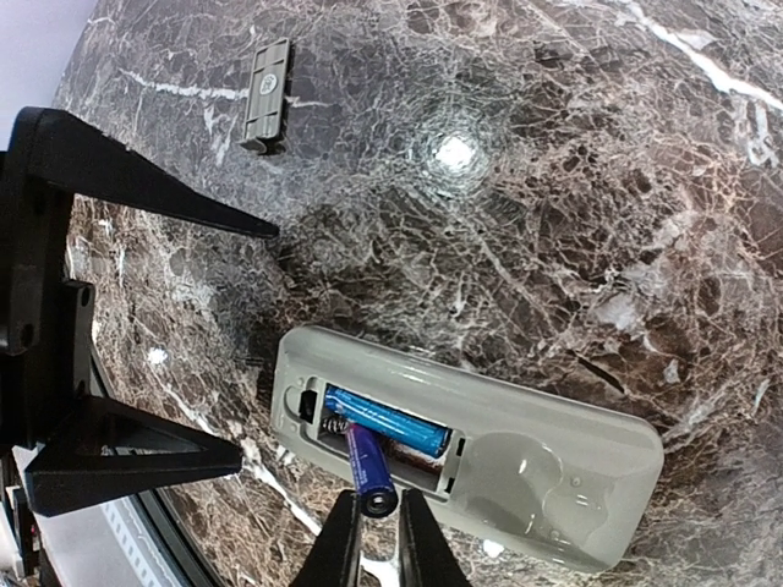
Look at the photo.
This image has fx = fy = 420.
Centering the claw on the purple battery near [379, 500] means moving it 0 mm left and 6 mm up.
